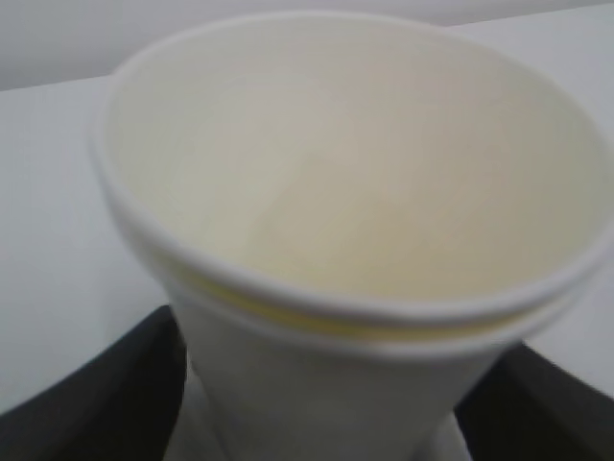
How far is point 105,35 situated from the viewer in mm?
261

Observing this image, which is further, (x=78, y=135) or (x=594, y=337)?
(x=78, y=135)

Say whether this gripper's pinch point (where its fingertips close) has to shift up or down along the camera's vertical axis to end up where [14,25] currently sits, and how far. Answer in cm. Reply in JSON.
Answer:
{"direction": "up", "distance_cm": 12.7}

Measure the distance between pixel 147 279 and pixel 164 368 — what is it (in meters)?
0.054

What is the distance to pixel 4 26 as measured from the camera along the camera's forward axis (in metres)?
0.238

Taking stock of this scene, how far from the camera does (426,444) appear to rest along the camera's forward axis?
12.0cm

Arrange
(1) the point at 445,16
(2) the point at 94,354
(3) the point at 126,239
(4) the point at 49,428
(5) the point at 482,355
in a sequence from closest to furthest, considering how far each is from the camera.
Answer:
(4) the point at 49,428 → (5) the point at 482,355 → (2) the point at 94,354 → (3) the point at 126,239 → (1) the point at 445,16

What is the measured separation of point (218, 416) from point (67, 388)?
48 mm

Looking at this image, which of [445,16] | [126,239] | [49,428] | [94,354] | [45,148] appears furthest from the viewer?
[445,16]

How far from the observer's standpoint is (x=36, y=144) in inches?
8.04

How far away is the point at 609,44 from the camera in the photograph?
327 millimetres

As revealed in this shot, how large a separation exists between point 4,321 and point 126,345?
68 mm

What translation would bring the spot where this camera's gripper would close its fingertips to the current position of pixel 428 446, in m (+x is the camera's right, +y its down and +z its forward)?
(0.028, 0.026, -0.001)

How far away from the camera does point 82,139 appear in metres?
0.208

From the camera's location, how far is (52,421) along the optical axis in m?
0.071

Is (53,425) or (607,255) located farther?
(607,255)

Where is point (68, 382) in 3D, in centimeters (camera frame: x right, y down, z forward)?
(-4.1, 2.9, 8.3)

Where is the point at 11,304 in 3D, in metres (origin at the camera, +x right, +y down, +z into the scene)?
(-0.089, 0.027, 0.143)

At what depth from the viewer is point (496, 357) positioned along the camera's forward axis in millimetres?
92

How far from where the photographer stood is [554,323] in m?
0.149

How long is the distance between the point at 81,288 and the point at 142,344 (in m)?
0.065

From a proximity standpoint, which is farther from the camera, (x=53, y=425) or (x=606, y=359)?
(x=606, y=359)

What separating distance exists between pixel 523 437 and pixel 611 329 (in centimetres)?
8.8

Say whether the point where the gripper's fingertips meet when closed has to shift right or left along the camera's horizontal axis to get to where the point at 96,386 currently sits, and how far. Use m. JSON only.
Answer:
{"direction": "left", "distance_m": 0.038}

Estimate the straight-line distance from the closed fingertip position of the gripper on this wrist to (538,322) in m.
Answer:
0.073

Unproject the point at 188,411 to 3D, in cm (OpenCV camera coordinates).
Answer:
(-3.1, 5.2, 12.5)
